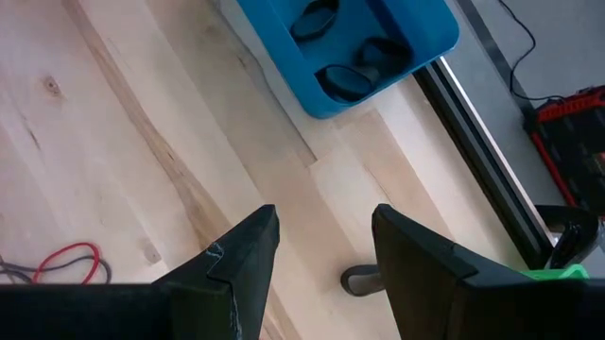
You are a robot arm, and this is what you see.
Q1. Would you say point (371, 63) sits under 13 cm away from the camera? Yes or no?
A1. No

Q2. What's the spatial distance between point (265, 261) and point (539, 21)? Measure in cm.
A2. 194.3

Q3. Of point (582, 111) and point (168, 239), which has the smaller depth?
A3. point (168, 239)

